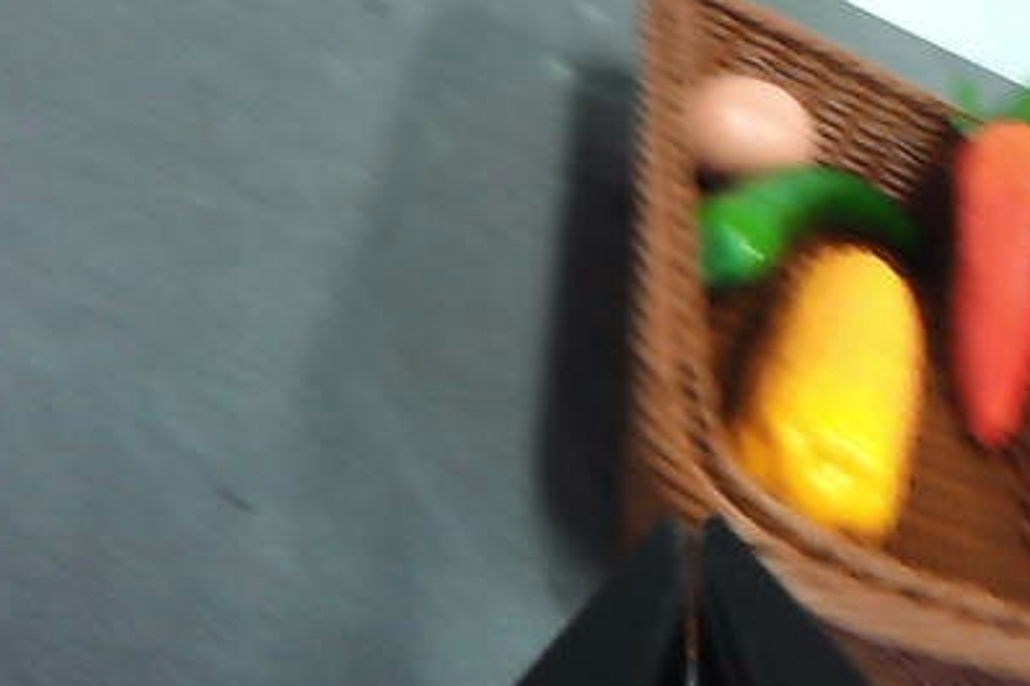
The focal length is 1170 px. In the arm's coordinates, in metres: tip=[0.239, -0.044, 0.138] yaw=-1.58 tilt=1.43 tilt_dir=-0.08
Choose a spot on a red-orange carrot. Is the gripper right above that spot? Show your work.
Red-orange carrot: pixel (1002, 278)
Spot straight below the gripper: below the image
Error right in the image ≈ 0.156 m
Error up in the image ≈ 0.275 m
Image right, in the arm's axes = (cos(yaw), sin(yaw)) = (cos(-1.58), sin(-1.58)) = (-0.009, -1.000)
Image up, in the arm's axes = (-sin(yaw), cos(yaw)) = (1.000, -0.009)
Move = error right × image right + error up × image up = 0.156 × (-0.009, -1.000) + 0.275 × (1.000, -0.009) = (0.274, -0.158) m
Target = tip + move = (0.239, -0.044) + (0.274, -0.158) = (0.513, -0.202) m
Distance to move = √(0.274² + (-0.158)²) = 0.316 m
Lined up (within 0.02 m)? 0.316 ≥ 0.02, so no
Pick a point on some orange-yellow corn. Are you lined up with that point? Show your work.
Orange-yellow corn: pixel (837, 384)
Spot straight below the gripper: below the image
Error right in the image ≈ 0.070 m
Error up in the image ≈ 0.149 m
Image right, in the arm's axes = (cos(yaw), sin(yaw)) = (cos(-1.58), sin(-1.58)) = (-0.009, -1.000)
Image up, in the arm's axes = (-sin(yaw), cos(yaw)) = (1.000, -0.009)
Move = error right × image right + error up × image up = 0.070 × (-0.009, -1.000) + 0.149 × (1.000, -0.009) = (0.148, -0.071) m
Target = tip + move = (0.239, -0.044) + (0.148, -0.071) = (0.387, -0.115) m
Distance to move = √(0.148² + (-0.071)²) = 0.164 m
Lined up (within 0.02 m)? 0.164 ≥ 0.02, so no
